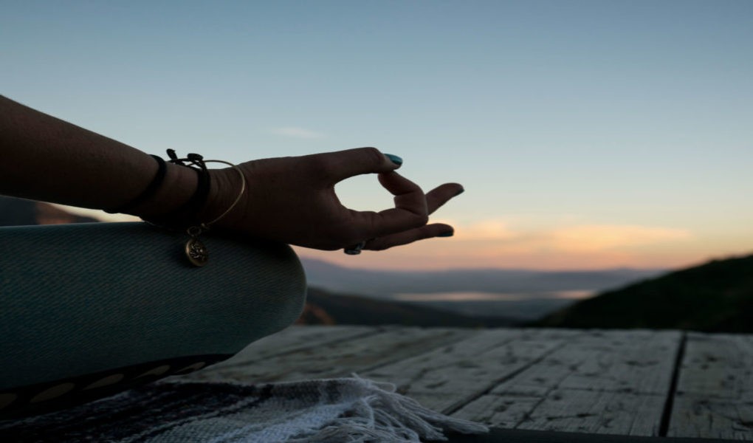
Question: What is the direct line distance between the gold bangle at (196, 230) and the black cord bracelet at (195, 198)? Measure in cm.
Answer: Around 2.9 centimeters.

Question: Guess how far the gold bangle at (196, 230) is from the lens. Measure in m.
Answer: Around 0.774 meters.

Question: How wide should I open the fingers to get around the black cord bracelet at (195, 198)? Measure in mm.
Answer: Around 53 millimeters.

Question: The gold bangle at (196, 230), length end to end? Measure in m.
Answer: Around 0.076 meters.

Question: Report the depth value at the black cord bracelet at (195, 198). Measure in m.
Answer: Around 0.754 meters.

